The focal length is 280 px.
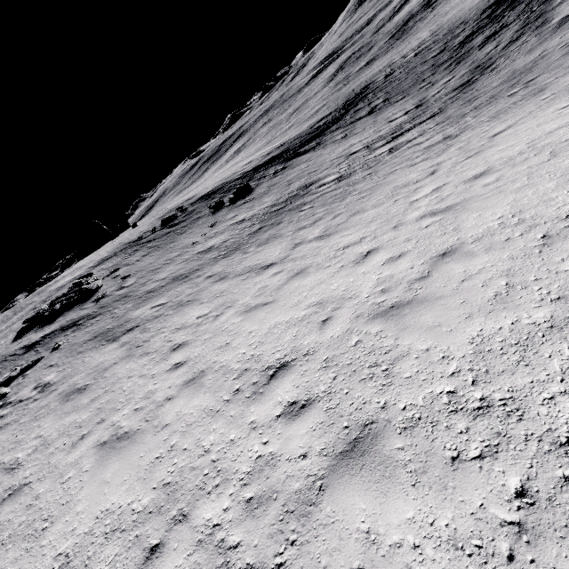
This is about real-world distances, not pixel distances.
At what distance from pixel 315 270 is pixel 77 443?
22.9 ft

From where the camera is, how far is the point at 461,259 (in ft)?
17.6

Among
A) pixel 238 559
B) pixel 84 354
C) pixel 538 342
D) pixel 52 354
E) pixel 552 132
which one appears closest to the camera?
pixel 238 559

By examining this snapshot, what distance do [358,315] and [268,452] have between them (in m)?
2.88

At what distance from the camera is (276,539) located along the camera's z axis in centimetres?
288

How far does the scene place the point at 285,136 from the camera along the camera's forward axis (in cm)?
3953

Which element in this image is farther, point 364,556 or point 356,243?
point 356,243

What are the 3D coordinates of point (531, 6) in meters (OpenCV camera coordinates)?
(17.72, -19.96, 20.44)

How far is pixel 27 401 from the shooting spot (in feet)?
30.7

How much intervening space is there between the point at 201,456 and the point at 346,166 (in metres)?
18.5

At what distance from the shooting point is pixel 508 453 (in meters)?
2.54

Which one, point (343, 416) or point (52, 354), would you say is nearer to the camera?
point (343, 416)

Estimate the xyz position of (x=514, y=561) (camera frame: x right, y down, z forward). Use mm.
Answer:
(1633, 1968, 2021)

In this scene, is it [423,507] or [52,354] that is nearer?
[423,507]

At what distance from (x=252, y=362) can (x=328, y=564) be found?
3.60 metres

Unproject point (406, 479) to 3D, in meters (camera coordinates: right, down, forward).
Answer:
(1.19, 1.90, 2.77)

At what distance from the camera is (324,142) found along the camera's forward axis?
2675cm

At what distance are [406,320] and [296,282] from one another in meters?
3.98

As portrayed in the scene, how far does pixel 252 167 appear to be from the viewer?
3312 centimetres

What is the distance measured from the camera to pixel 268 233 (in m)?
14.4

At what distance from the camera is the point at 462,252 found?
18.2 feet

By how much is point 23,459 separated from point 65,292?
1604cm

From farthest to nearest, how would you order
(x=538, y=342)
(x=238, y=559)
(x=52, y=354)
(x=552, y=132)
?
(x=52, y=354)
(x=552, y=132)
(x=538, y=342)
(x=238, y=559)
